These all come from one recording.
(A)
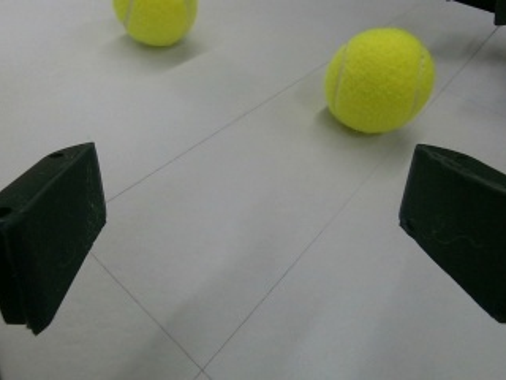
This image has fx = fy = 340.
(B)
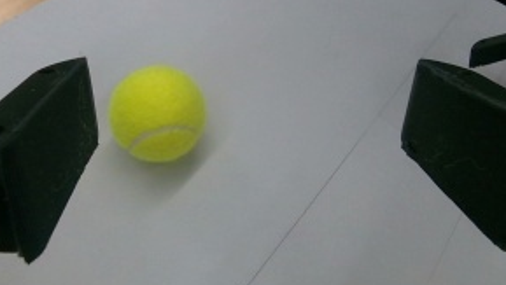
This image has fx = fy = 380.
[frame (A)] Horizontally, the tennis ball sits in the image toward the right.
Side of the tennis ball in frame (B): left.
